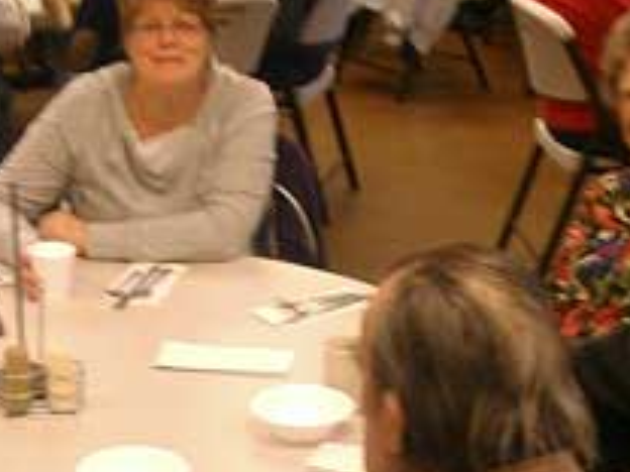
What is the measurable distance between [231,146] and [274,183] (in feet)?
0.58

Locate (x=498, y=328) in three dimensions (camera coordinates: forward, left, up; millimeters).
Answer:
(1628, -169, -85)

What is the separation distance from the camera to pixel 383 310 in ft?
5.51

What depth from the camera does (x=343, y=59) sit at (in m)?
7.60

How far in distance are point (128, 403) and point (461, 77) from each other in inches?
211

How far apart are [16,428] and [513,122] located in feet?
15.7

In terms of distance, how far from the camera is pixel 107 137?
322cm

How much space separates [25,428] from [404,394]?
860 millimetres

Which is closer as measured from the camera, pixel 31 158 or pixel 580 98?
pixel 31 158

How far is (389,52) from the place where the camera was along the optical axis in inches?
316

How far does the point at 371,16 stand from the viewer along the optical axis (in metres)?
7.10

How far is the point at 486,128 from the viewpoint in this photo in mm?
6828

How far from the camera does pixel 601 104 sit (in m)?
4.63

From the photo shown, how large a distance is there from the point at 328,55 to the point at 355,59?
243 cm

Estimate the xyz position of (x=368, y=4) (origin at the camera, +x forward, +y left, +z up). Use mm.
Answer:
(6725, -206, 903)

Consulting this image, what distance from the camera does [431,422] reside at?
1617mm

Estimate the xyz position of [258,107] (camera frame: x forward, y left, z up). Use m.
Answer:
(3.25, 0.11, 0.24)

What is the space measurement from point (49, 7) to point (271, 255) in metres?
2.09

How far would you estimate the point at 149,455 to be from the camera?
7.24 ft
